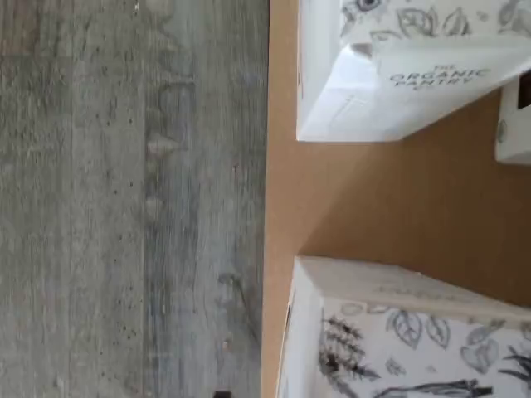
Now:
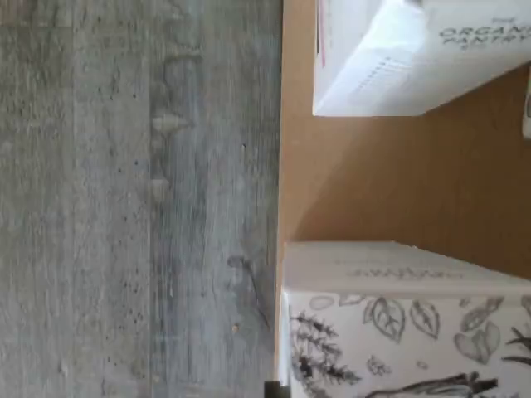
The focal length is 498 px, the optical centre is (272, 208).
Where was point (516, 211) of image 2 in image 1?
[490, 231]
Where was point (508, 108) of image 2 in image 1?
[480, 134]
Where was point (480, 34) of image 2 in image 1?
[427, 78]
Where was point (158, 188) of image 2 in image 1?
[152, 208]
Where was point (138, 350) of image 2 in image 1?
[132, 365]
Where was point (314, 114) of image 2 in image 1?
[297, 139]
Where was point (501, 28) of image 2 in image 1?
[444, 73]
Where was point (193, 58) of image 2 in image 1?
[187, 86]
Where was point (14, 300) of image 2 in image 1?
[13, 316]
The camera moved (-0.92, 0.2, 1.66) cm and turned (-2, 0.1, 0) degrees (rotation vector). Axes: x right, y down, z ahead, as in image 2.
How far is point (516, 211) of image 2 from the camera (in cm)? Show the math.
Match in image 1: (490, 231)
Lens distortion: small
Without the rotation = (490, 231) rotated by (2, -0.1, 0) degrees = (489, 214)
Parallax in x = 489 − 516 = -27 px
Pixels from centre = 489 − 272 = 217 px
Depth = (focal length × move right − pixels from centre × move ahead) / parallax = (498 × (-0.92) − 217 × 1.66) / (-27) = (-458.16 − 360.22) / (-27) = -818.38 / (-27) = 30.3 cm
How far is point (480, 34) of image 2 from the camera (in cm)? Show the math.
Match in image 1: (427, 78)
Lens distortion: small
Without the rotation = (427, 78) rotated by (2, -0.1, 0) degrees = (428, 59)
Parallax in x = 428 − 480 = -52 px
Pixels from centre = 428 − 272 = 156 px
Depth = (focal length × move right − pixels from centre × move ahead) / parallax = (498 × (-0.92) − 156 × 1.66) / (-52) = (-458.16 − 258.96) / (-52) = -717.12 / (-52) = 13.8 cm
